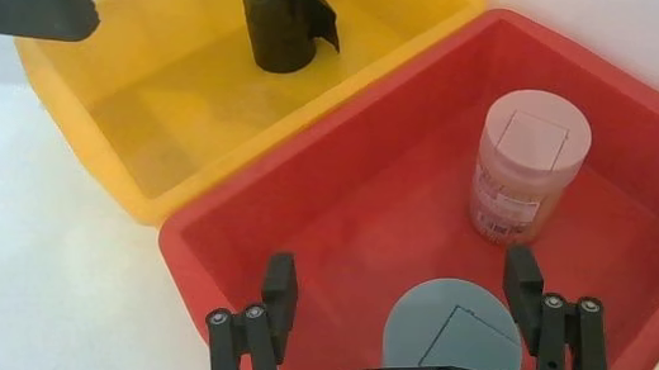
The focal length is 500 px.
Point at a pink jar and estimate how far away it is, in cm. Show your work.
Location: (530, 161)
Endpoints: (477, 155), (573, 179)
Apparent size = √((573 - 477)² + (179 - 155)²) = 99 px
True size ≈ 4.6 cm
Distance from the camera = focal length · true size / apparent size = 500 · 4.6 / 99 = 23.2 cm
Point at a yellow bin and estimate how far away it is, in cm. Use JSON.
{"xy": [136, 91], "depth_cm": 35.7}
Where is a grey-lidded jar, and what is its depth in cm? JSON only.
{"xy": [455, 330], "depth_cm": 17.7}
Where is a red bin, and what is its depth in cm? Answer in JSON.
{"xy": [354, 193], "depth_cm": 30.4}
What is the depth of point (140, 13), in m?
0.335
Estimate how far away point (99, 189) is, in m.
0.308
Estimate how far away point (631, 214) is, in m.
0.293
